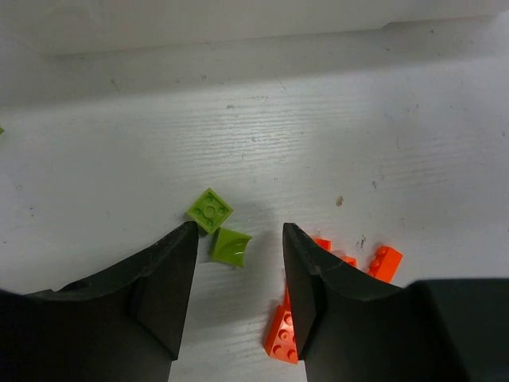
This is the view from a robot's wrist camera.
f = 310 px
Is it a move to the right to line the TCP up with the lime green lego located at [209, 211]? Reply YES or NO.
NO
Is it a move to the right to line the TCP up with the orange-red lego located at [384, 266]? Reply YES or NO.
YES
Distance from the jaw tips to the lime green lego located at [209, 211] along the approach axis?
0.7 cm
